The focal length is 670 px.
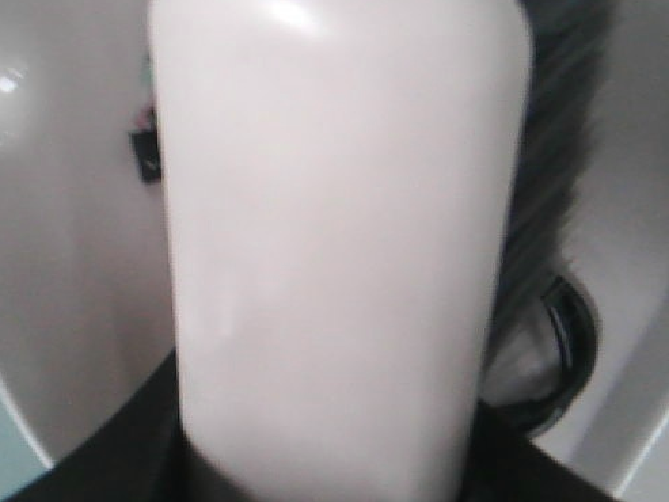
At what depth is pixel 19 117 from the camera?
15.6 cm

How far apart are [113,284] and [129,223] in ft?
0.058

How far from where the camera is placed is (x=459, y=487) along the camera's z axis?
8.7 cm

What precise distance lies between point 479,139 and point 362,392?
0.030 m

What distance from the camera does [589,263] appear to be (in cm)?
14.4

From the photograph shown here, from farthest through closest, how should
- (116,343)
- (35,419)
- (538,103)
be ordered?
(116,343), (35,419), (538,103)

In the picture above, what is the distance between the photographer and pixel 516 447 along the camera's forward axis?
0.089 m

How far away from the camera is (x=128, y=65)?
0.173 meters

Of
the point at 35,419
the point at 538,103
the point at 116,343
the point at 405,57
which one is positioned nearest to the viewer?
the point at 405,57

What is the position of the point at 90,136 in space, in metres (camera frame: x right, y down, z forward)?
(-0.063, -0.030, 0.171)

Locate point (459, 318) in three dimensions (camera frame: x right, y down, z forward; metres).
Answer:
(0.015, 0.008, 0.082)

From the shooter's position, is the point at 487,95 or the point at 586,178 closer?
the point at 487,95

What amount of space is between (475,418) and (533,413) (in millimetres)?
87

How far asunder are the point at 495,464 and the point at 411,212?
0.034 meters

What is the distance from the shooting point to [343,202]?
0.073m

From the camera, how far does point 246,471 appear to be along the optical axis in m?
0.082

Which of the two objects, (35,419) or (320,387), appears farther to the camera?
(35,419)

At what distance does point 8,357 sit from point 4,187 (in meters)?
0.039

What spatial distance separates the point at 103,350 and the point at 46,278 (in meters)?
0.027

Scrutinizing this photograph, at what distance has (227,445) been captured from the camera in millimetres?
83

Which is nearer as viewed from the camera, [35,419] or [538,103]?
[538,103]

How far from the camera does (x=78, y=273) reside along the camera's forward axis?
17.1cm

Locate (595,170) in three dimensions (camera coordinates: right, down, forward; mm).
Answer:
(51, -16, 136)
